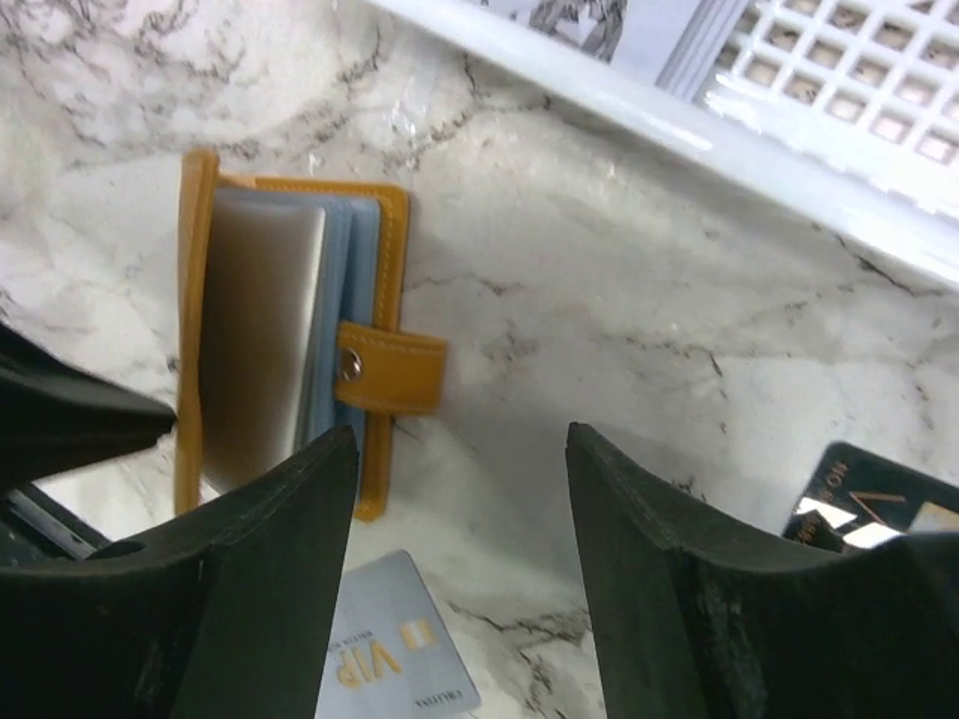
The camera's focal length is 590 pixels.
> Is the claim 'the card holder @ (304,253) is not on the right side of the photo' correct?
Yes
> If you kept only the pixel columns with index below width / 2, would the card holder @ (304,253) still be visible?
Yes
